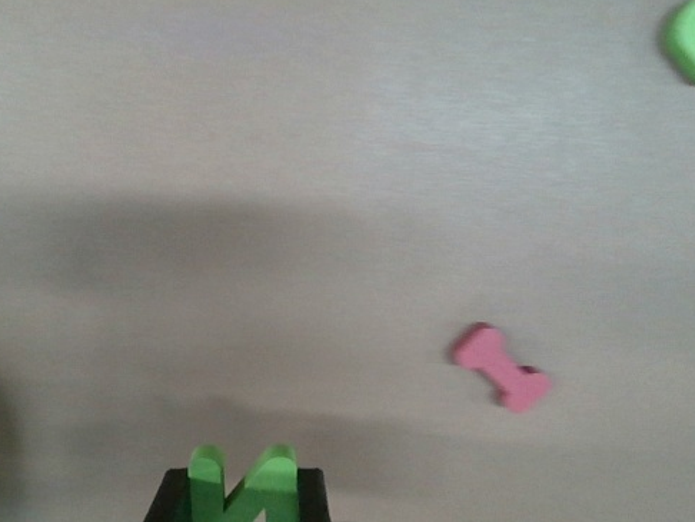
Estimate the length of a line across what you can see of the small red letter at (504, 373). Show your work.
Real size ~ 3.5 cm
Opposite edges: (464, 334), (535, 403)
Apparent size = sqrt((535 - 464)**2 + (403 - 334)**2) = 99 px
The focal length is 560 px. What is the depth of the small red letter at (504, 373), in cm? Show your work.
Depth = focal length * real size / apparent size = 560 * 3.5 / 99 = 19.8 cm
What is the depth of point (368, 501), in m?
0.210
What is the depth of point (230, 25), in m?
0.180
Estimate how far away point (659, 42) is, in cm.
17.2
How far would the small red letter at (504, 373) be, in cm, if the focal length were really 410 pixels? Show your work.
Depth = focal length * real size / apparent size = 410 * 3.5 / 99 = 14.5 cm
